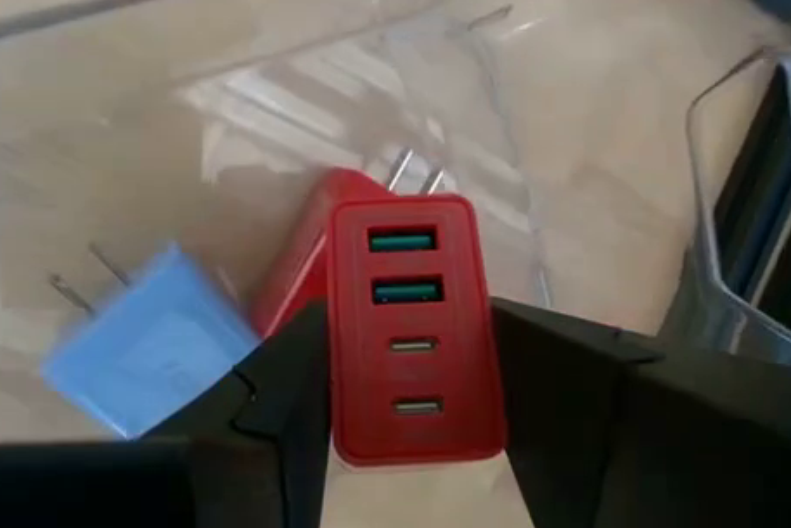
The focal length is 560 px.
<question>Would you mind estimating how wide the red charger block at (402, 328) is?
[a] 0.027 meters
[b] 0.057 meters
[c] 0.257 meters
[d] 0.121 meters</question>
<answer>[a]</answer>
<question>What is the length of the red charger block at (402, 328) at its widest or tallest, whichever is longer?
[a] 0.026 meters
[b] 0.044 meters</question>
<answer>[b]</answer>
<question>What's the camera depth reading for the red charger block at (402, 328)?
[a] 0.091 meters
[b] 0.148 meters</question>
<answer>[a]</answer>
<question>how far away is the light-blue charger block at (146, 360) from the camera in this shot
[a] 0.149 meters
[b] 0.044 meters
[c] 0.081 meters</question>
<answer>[a]</answer>
